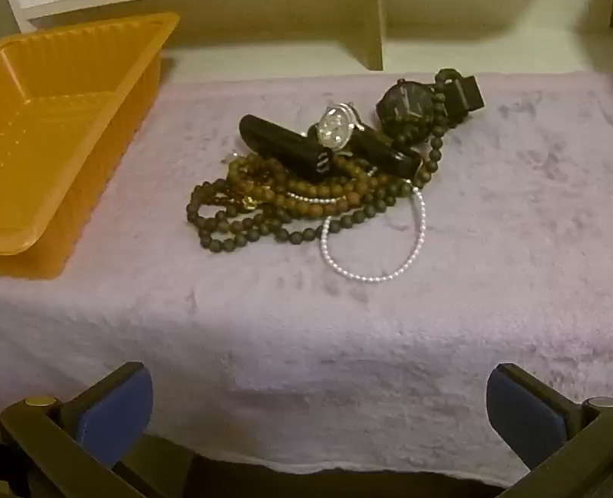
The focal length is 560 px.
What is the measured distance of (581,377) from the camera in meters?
0.293

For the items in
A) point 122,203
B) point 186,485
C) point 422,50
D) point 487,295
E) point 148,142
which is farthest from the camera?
point 186,485

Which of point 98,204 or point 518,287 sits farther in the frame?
point 98,204

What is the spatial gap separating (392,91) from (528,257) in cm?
15.0

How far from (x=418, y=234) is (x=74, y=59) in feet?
1.184

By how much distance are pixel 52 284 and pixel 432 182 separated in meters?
0.264

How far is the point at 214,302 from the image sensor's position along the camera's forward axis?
330 mm

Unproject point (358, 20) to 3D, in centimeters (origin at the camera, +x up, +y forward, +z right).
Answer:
(22.7, 53.3, 5.1)

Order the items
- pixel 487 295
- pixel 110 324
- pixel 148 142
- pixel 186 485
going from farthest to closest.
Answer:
pixel 186 485
pixel 148 142
pixel 110 324
pixel 487 295

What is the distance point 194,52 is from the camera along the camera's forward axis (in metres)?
0.539

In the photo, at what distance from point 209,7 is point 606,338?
0.476 m

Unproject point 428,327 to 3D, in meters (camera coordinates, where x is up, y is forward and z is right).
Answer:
(-0.042, 0.302, 0.066)

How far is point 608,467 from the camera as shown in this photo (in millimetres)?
65

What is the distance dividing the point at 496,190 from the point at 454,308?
0.098m

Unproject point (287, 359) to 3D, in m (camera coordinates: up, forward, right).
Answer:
(-0.064, 0.327, -0.011)

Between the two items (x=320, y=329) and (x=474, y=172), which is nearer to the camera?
(x=320, y=329)

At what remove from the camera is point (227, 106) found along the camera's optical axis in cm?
45.8

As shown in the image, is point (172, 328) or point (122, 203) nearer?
point (172, 328)

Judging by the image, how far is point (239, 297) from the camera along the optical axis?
0.331m

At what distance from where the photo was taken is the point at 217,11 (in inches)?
21.44

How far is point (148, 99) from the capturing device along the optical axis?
45.9 cm

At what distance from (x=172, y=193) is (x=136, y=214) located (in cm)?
3.0

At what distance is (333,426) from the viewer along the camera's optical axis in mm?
358
